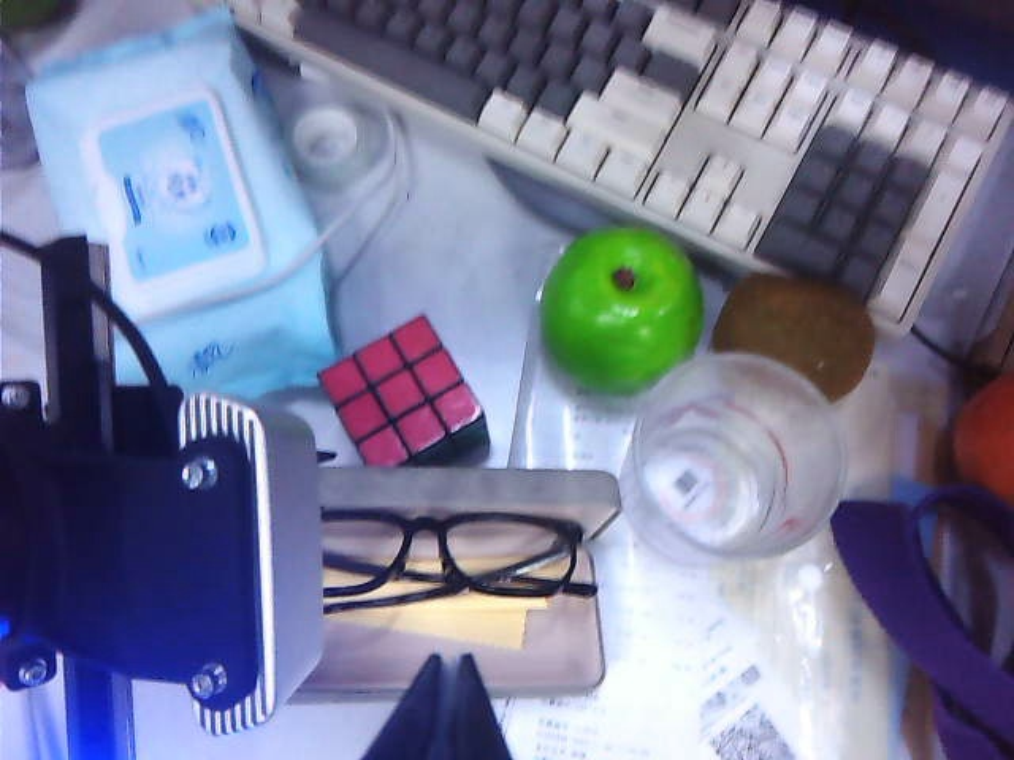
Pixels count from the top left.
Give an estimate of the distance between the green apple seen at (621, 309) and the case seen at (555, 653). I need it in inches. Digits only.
6.4
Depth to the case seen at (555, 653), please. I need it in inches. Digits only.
13.4
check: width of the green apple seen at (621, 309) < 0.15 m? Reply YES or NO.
YES
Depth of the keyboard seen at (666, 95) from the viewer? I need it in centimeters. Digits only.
37.6
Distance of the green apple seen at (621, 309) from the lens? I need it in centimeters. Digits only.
31.9
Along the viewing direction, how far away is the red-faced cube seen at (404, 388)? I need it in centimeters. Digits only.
32.4
